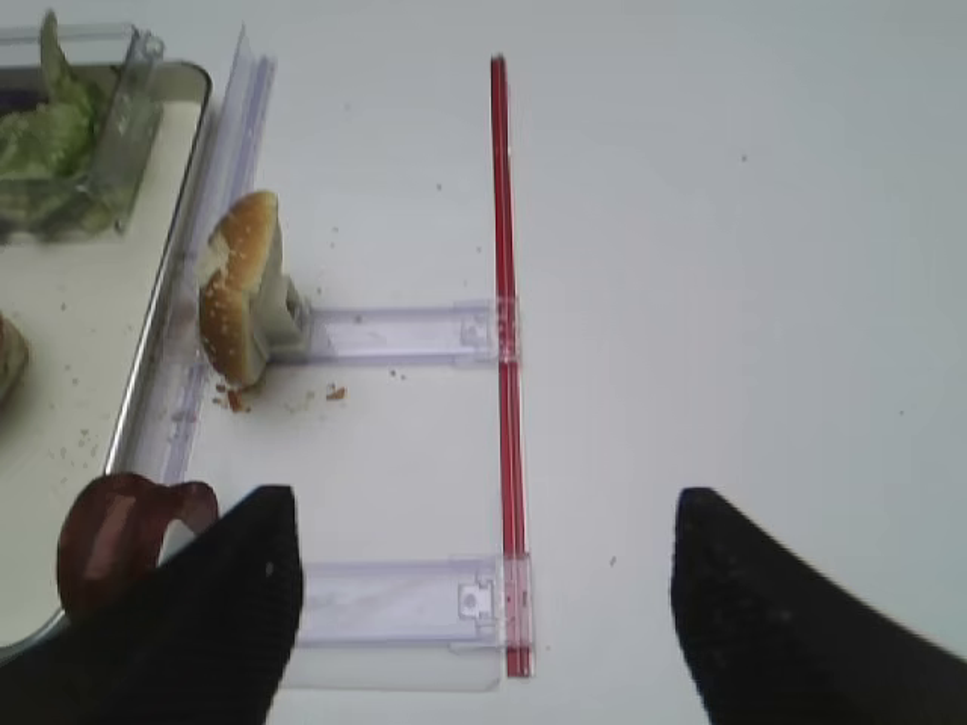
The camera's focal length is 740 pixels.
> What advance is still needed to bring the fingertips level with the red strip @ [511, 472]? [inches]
8.3 inches forward.
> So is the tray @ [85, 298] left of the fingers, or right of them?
Going by the photo, left.
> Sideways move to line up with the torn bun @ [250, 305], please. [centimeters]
Looks like 10.3 centimeters to the left.
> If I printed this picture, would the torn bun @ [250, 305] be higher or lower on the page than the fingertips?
The torn bun @ [250, 305] is higher in the picture.
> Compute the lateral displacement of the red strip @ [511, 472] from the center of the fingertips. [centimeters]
Probably 1.3 centimeters to the right.
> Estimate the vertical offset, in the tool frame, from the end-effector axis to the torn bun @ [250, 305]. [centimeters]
Move the gripper 3.1 centimeters down.
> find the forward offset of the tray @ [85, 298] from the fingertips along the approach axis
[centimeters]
Still 30.0 centimeters.
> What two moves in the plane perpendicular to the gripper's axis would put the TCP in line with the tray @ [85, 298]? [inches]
Go 8.8 inches to the left and 2.3 inches down.
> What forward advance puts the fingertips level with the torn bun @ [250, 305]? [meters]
0.209 meters in the pointing direction.
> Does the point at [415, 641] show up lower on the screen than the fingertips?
Yes.
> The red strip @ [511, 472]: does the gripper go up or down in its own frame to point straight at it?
It's down.
